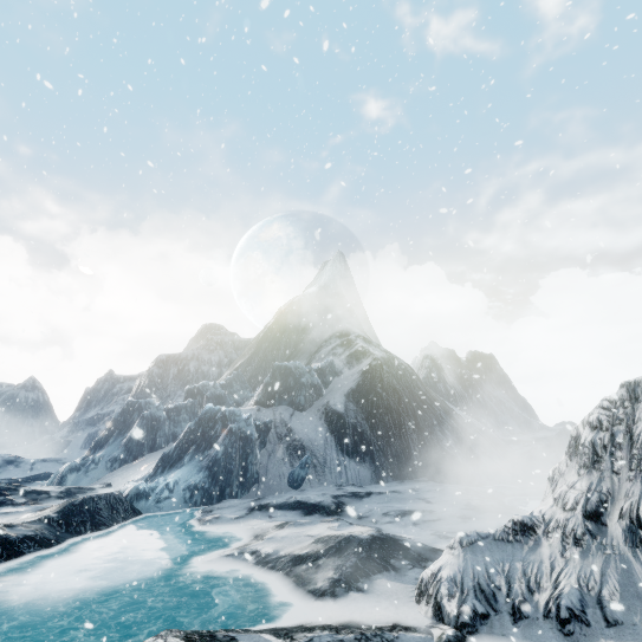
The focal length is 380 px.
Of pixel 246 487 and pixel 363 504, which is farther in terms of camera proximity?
pixel 246 487

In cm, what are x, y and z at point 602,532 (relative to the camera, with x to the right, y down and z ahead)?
(591, 446, 807)

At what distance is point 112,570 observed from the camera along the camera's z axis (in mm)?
12693

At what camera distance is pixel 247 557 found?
12.1 m

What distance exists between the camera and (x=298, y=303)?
191 feet

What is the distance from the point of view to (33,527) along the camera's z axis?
1563cm

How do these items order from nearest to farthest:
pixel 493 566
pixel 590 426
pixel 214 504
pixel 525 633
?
pixel 525 633 → pixel 493 566 → pixel 590 426 → pixel 214 504

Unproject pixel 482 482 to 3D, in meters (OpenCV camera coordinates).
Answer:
(11.22, 11.27, 26.60)

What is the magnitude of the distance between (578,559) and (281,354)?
145ft

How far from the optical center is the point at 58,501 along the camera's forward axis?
2325cm

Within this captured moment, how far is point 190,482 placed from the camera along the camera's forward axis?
77.0 feet

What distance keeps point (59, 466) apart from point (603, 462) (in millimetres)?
60571

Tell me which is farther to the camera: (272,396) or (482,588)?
(272,396)

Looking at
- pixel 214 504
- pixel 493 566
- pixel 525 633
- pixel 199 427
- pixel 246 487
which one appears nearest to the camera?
pixel 525 633

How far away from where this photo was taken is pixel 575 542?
8.12m

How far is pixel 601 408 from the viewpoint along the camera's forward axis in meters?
10.1

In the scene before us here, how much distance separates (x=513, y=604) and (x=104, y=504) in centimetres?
1833

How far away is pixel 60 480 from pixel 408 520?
93.6 ft

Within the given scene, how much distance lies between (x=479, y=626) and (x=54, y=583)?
38.8 ft

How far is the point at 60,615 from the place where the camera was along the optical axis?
370 inches

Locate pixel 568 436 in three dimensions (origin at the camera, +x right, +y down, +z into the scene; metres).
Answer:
(21.24, 10.04, 32.67)

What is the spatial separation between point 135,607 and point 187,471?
616 inches
